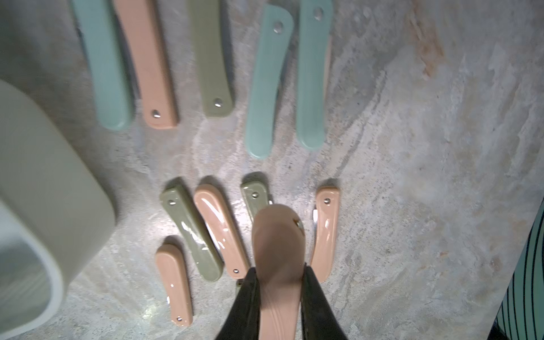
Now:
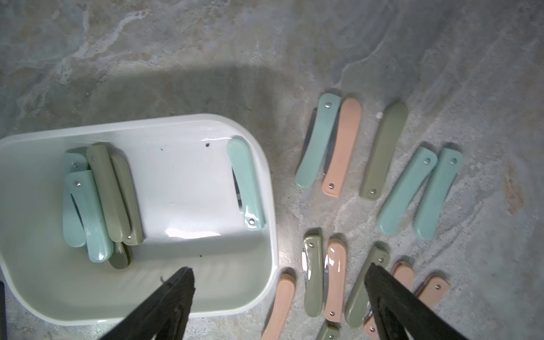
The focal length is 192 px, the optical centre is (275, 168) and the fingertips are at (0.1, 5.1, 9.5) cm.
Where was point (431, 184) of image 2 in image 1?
[299, 66]
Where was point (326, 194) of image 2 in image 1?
[157, 128]
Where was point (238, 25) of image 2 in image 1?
out of view
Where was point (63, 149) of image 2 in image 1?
out of view
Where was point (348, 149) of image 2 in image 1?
[149, 46]
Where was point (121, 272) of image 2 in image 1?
out of view
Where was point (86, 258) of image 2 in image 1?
out of view
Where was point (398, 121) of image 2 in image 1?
out of view
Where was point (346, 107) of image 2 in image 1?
out of view
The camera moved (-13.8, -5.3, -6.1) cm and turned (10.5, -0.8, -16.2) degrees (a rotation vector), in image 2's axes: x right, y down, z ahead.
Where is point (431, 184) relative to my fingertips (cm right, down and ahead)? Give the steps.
Same point in image 1: (299, 66)
Lens distortion: small
Without the rotation = (299, 66) rotated by (-10.5, 0.8, 16.2) degrees = (321, 117)
Parallax in x = 321 − 431 = -110 px
Pixels from centre = 321 − 275 = 46 px
Depth = (focal length × move right − pixels from centre × move ahead) / parallax = (192 × (-13.8) − 46 × (-6.1)) / (-110) = (-2649.6 − (-280.6)) / (-110) = -2369 / (-110) = 21.5 cm
Right of the camera = (x − centre x) × depth / focal length = (431 − 275) × 21.5 / 192 = 17.5 cm
Down from the camera = (y − centre y) × depth / focal length = (184 − 168) × 21.5 / 192 = 1.8 cm
From the fingertips = (right, down, depth) − fingertips = (17.5, 1.8, 21.5) − (0.1, 5.1, 9.5) = (17.4, -3.3, 12.0) cm
If I closed now, would that point be between the fingertips? no
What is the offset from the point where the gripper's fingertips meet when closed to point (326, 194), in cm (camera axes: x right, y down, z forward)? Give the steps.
Same point in image 1: (157, 128)
Lens distortion: small
Without the rotation = (157, 128) rotated by (-10.5, 0.8, 16.2) degrees = (175, 134)
Parallax in x = 175 − 326 = -151 px
Pixels from centre = 175 − 275 = -100 px
Depth = (focal length × move right − pixels from centre × move ahead) / parallax = (192 × (-13.8) − (-100) × (-6.1)) / (-151) = (-2649.6 − 610) / (-151) = -3259.6 / (-151) = 21.6 cm
Right of the camera ≈ 5.7 cm
Down from the camera ≈ 2.7 cm
From the fingertips = (right, down, depth) − fingertips = (5.7, 2.7, 21.6) − (0.1, 5.1, 9.5) = (5.6, -2.4, 12.1) cm
If I closed now, would that point be between the fingertips? no
